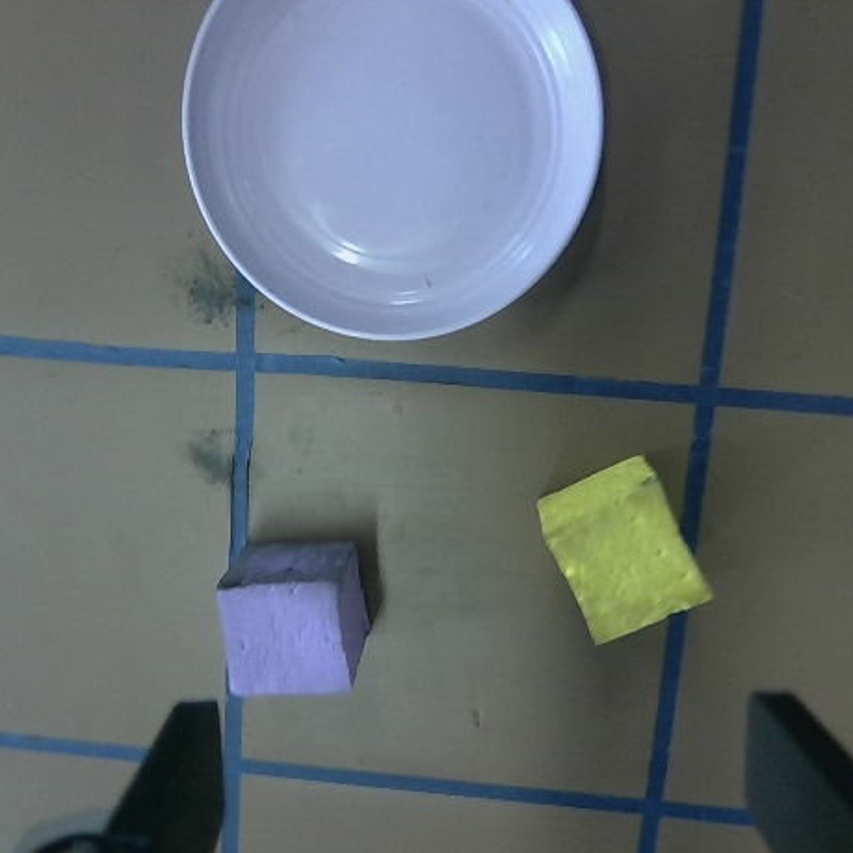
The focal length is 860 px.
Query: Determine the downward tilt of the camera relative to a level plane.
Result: approximately 78 degrees
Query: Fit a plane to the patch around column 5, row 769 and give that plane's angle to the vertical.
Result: approximately 90 degrees
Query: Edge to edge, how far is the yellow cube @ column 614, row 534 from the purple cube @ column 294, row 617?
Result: approximately 10 centimeters
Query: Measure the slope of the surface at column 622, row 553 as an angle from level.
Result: approximately 1 degree
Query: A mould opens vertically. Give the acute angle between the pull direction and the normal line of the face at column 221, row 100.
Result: approximately 38 degrees
